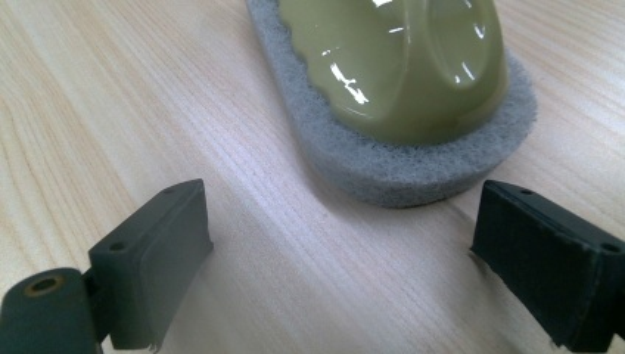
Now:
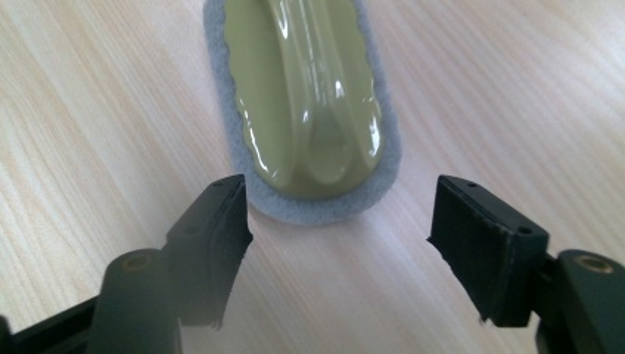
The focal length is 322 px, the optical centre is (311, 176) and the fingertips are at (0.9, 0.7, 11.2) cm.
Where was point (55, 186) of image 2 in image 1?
[36, 195]
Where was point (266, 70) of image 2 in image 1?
out of view
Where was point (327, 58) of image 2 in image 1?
out of view
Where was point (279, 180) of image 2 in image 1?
[374, 115]
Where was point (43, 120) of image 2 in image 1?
[38, 119]
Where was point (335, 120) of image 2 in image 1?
out of view
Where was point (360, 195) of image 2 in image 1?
[496, 131]
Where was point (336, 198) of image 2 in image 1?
[462, 138]
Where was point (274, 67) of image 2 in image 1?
out of view
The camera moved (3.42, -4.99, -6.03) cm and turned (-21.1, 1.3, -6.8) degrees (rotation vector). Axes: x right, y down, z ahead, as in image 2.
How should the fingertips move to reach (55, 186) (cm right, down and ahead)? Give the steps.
Match in image 1: (36, 195)
Lens distortion: small
With the camera's turn undone = (36, 195) rotated by (21.1, -1.3, 6.8) degrees = (10, 35)
Disparity in y = 35 - 186 = -151 px
Pixels from centre = 35 - 176 = -141 px
Depth = (focal length * move down - pixels from centre * move ahead) / disparity = (322 * (-4.99) - (-141) * (-6.03)) / (-151) = (-1606.78 - 850.23) / (-151) = -2457.01 / (-151) = 16.3 cm
Right of the camera ≈ -13.2 cm
Down from the camera ≈ 0.5 cm
Offset = (right, down, depth) - fingertips = (-13.2, 0.5, 16.3) - (0.9, 0.7, 11.2) = (-14.1, -0.2, 5.1) cm
Would closing now pinch that exact spot? no
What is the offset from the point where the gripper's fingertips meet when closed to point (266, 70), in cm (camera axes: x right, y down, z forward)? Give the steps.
Match in image 1: out of view, so can't triangulate
Depth by eye ≈ 13.9 cm
Right of the camera = (x - centre x) * depth / focal length = (266 - 311) * 13.9 / 322 = -1.9 cm
Down from the camera = (y - centre y) * depth / focal length = (70 - 176) * 13.9 / 322 = -4.6 cm
Offset = (right, down, depth) - fingertips = (-1.9, -4.6, 13.9) - (0.9, 0.7, 11.2) = (-2.8, -5.3, 2.7) cm
Would closing now pinch that exact spot? no
